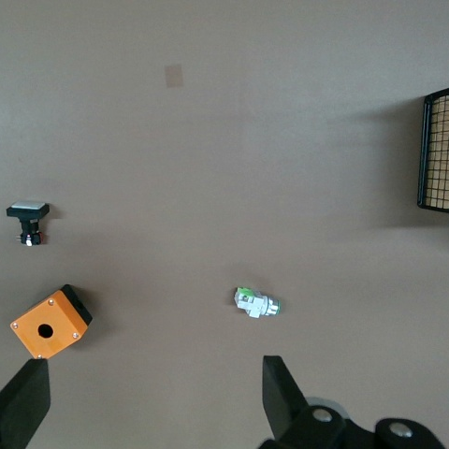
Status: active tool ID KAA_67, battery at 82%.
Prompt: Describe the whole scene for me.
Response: A few small objects are spread out on a plain grey-beige surface, including an orange block, a small black part and a small pale part with some green on it. Part of a black-framed item with a grid over a tan panel shows at the right edge. Dark gripper fingers reach in from the bottom.

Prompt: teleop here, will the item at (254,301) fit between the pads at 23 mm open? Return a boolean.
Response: False

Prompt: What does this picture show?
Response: It shows a robot gripper's view of a plain surface with a few small mechanical-looking parts and a black-framed grid item at the edge.

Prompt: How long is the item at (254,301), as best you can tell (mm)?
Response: 70 mm.

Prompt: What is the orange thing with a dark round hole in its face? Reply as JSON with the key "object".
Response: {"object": "orange block with a black side and a round hole"}

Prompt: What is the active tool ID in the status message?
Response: The active tool ID is KAA_67.

